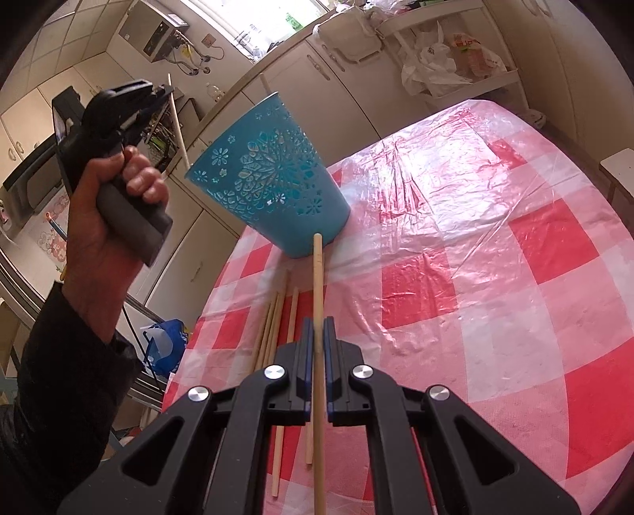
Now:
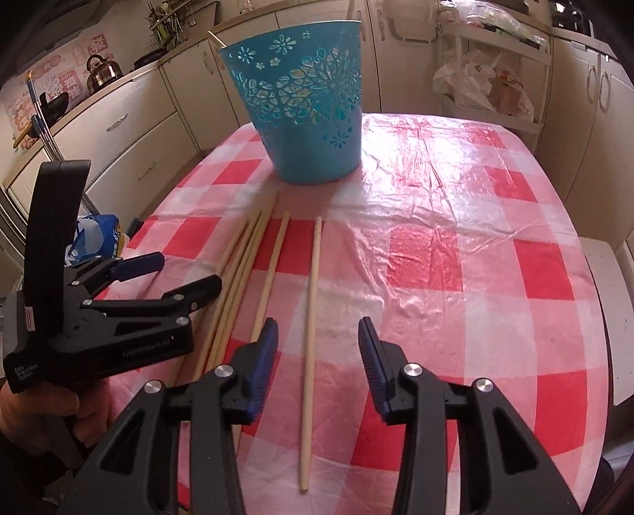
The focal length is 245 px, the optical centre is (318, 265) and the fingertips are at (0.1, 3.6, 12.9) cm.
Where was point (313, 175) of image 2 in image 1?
[309, 246]
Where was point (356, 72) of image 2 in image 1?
[296, 140]
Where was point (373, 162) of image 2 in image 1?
[360, 207]
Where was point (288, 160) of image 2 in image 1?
[285, 240]
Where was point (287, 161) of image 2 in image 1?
[285, 242]
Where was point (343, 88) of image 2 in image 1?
[290, 163]
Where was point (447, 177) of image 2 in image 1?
[427, 189]
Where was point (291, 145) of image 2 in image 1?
[279, 227]
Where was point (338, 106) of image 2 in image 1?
[295, 180]
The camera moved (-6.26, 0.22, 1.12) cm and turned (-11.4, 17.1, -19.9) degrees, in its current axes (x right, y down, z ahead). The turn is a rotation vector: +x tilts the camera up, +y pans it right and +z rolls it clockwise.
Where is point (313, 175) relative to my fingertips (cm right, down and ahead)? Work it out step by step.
Same point in image 1: (309, 246)
Lens distortion: small
Corrected for the turn = (309, 246) rotated by (11.4, -17.1, 19.9) degrees = (249, 178)
Disparity in x = 249 − 313 = -64 px
Pixels from centre = 249 − 318 = -69 px
Depth = (focal length × move right − pixels from centre × move ahead) ÷ disparity = (245 × (-6.26) − (-69) × 1.12) ÷ (-64) = (-1533.7 − (-77.28)) ÷ (-64) = -1456.42 ÷ (-64) = 22.8 cm
Right of the camera ≈ -0.5 cm
Down from the camera ≈ -8.8 cm
From the fingertips = (right, down, depth) − fingertips = (-0.5, -8.8, 22.8) − (0.1, 3.6, 12.9) = (-0.6, -12.4, 9.9) cm
Between the fingers? no
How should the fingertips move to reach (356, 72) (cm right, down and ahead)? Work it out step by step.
Same point in image 1: (296, 140)
Lens distortion: too large to triangulate
Depth ≈ 16.1 cm
Right of the camera ≈ 3.3 cm
Down from the camera ≈ -16.7 cm
From the fingertips = (right, down, depth) − fingertips = (3.3, -16.7, 16.1) − (0.1, 3.6, 12.9) = (3.2, -20.3, 3.2) cm
Between the fingers? no
